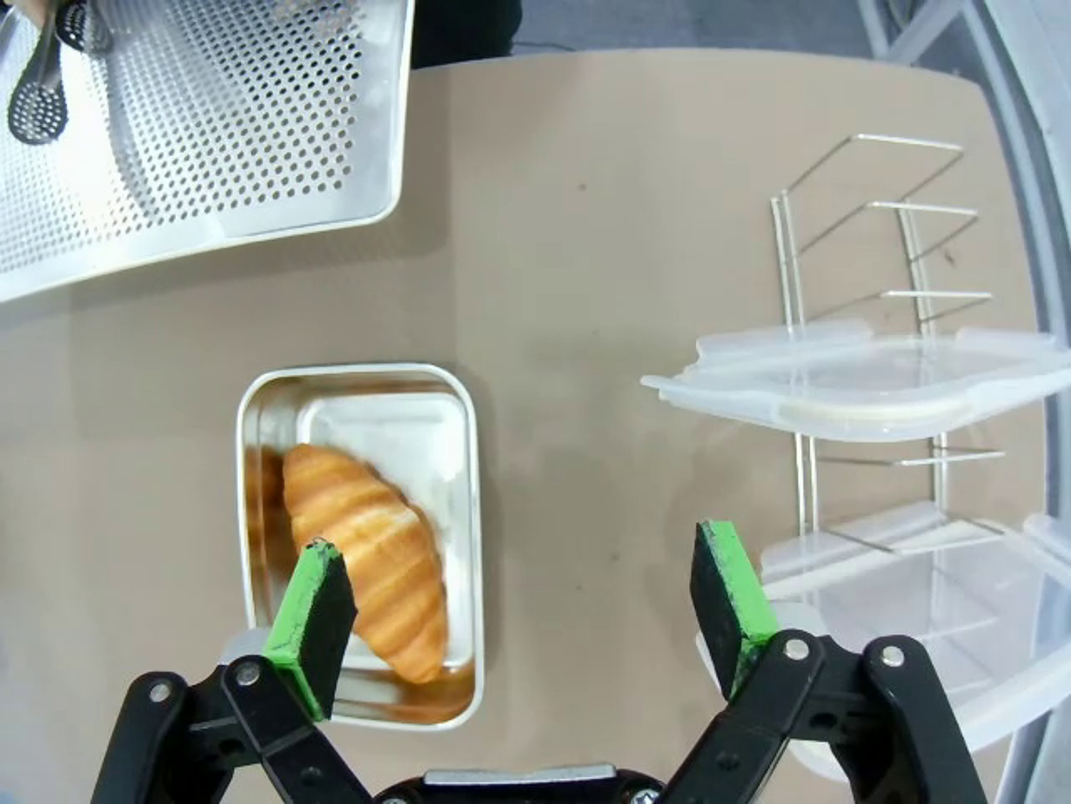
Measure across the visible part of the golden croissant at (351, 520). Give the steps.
Real span ~ 14.2 cm
Endpoints: (300, 445), (444, 657)
Apparent span = sqrt((444 - 300)**2 + (657 - 445)**2) = 256 px
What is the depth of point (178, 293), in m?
0.353
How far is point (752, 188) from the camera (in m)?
0.326
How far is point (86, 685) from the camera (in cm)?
35.9
